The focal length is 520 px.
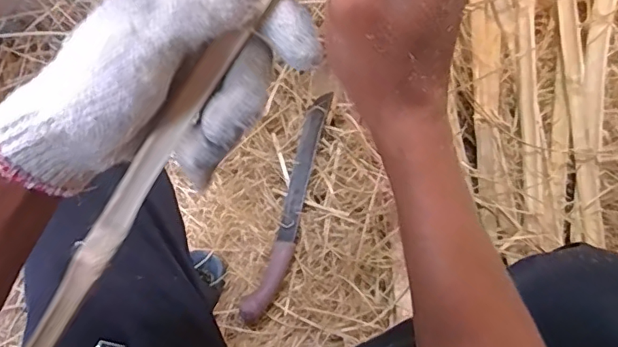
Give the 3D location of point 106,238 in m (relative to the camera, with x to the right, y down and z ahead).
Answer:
(-0.112, 0.036, 0.280)

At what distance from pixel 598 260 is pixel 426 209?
153mm

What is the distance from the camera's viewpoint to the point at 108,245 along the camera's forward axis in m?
0.280

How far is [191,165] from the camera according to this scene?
0.809 feet

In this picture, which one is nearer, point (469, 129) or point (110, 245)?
point (110, 245)

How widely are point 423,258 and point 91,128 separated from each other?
172 millimetres

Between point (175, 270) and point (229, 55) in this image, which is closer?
point (229, 55)

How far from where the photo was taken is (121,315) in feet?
1.530

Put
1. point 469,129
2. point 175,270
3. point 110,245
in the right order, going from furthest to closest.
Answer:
point 469,129
point 175,270
point 110,245

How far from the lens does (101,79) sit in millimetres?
211

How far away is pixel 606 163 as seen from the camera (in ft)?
2.754

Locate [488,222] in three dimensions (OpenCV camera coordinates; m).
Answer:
(0.275, 0.077, 0.800)

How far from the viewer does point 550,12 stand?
92.1 centimetres

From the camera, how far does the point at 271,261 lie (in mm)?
826

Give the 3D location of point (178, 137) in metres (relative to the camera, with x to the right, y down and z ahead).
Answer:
(-0.066, -0.018, 0.259)

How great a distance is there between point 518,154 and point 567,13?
0.247 m

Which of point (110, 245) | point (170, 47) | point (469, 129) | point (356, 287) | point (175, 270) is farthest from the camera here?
point (469, 129)

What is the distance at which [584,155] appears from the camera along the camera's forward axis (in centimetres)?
83.6

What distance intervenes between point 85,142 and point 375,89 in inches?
5.23

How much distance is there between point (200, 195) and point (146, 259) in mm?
424

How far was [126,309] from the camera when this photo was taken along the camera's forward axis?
46.6 cm

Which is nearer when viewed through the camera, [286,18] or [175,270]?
[286,18]

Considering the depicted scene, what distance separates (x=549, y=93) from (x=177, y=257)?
2.252ft
